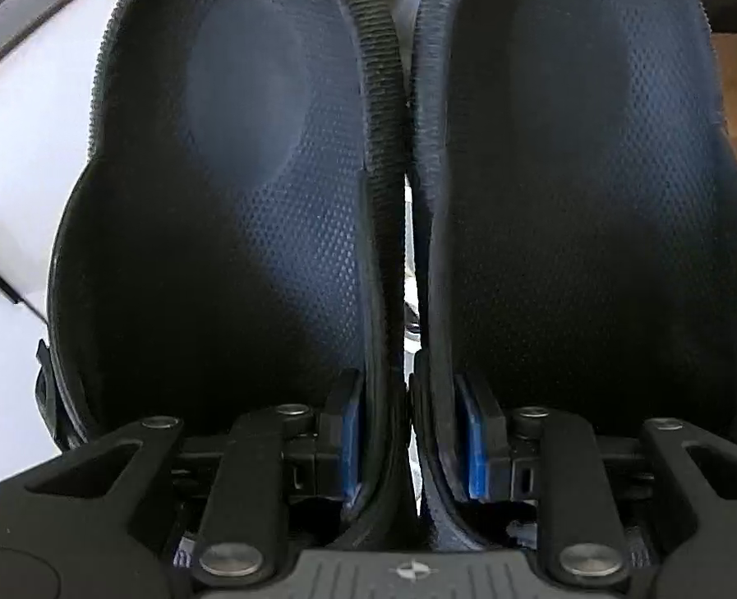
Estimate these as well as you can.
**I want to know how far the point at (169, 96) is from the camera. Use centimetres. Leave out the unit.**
13.9

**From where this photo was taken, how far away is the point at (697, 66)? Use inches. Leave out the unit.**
4.6

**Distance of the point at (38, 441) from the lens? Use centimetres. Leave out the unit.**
63.0

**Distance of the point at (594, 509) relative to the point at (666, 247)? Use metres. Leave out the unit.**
0.080

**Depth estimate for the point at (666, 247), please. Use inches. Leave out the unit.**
4.9

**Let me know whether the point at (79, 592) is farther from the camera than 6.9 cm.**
no

